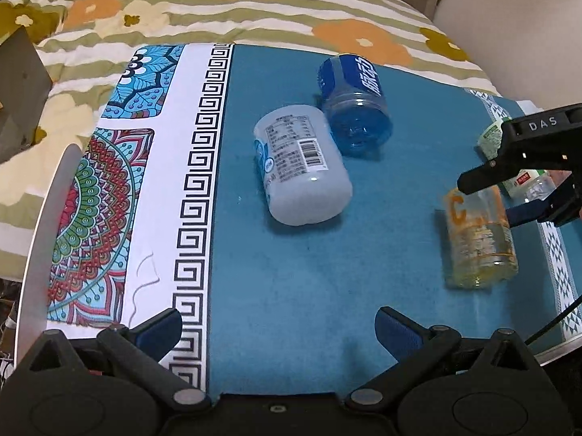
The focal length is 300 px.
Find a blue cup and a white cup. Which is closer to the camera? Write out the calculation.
Blue cup: at (355, 104), depth: about 21.8 cm
White cup: at (301, 164), depth: about 18.5 cm
Comparison: 18.5 < 21.8
Closer to the camera: white cup
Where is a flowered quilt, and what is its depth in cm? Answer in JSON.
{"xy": [244, 3], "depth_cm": 68.9}
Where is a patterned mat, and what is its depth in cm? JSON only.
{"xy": [123, 188], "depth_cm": 22.5}
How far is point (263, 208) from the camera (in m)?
0.235
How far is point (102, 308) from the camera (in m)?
0.186
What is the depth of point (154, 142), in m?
0.246
